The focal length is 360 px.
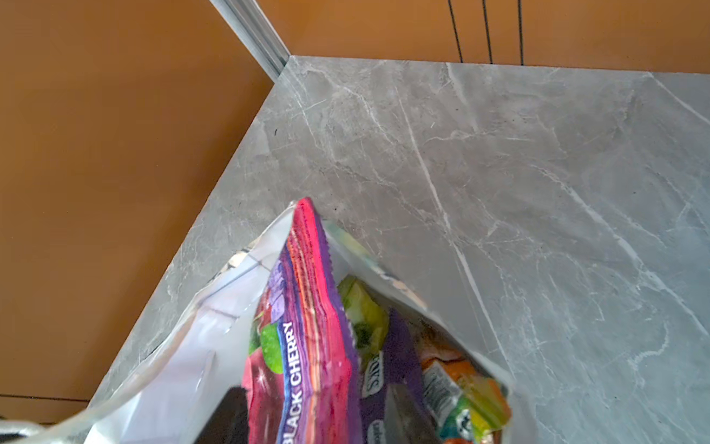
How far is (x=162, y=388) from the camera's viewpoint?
0.173 m

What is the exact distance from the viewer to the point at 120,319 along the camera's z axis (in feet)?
1.822

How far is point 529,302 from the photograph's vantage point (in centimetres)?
35.8

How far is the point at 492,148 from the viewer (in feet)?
1.412

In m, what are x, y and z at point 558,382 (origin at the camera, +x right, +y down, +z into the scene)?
(0.162, 0.120, 0.329)

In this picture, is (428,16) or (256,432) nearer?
(256,432)

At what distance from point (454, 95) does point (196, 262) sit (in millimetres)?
435

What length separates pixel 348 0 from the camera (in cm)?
47.8

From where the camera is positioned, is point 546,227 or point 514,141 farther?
point 514,141

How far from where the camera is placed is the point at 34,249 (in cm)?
43.3

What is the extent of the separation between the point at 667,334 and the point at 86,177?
63.7 cm

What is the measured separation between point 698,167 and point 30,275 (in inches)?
28.95

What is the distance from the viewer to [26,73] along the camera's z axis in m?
0.375

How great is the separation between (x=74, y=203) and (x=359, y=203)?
0.385m

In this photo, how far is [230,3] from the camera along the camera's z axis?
1.781ft

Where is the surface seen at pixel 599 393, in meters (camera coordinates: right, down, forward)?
(0.186, 0.123, 0.317)

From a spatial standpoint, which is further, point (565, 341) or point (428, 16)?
point (428, 16)

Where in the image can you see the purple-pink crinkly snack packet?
[301, 416]
